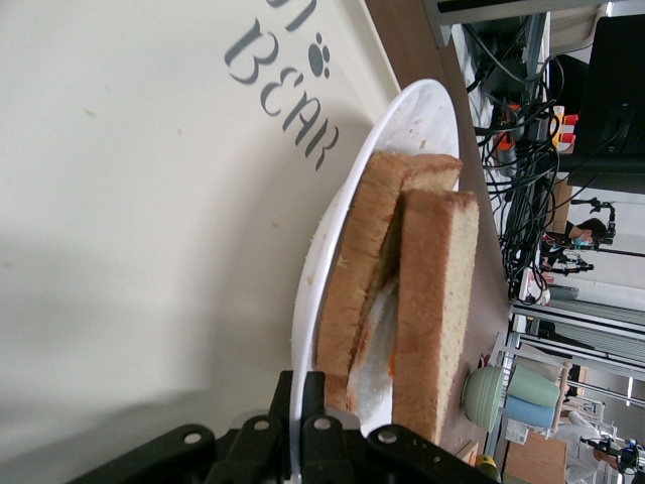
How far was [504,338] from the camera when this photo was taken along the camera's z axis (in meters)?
1.232

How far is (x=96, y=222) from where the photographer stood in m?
0.111

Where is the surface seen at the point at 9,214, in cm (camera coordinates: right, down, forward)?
(-7.6, -0.8, 9.4)

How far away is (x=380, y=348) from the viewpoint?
177 millimetres

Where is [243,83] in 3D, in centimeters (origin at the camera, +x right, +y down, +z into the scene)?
(-3.2, -6.3, 15.1)

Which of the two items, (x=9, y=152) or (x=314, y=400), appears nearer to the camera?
(x=9, y=152)

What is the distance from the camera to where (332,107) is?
0.678 feet

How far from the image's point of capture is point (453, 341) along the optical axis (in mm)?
186

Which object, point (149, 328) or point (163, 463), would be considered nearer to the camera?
point (163, 463)

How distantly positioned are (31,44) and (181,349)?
10.2cm

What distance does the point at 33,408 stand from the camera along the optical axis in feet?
0.342

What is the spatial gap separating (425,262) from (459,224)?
0.085ft

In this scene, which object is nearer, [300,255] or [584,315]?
[300,255]

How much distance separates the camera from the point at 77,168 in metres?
0.105

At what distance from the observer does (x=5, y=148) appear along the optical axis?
0.091 m

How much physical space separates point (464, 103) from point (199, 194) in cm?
38.1

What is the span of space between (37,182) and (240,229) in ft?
0.245

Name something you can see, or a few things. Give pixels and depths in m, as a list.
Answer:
- top slice (439, 301): 0.155 m
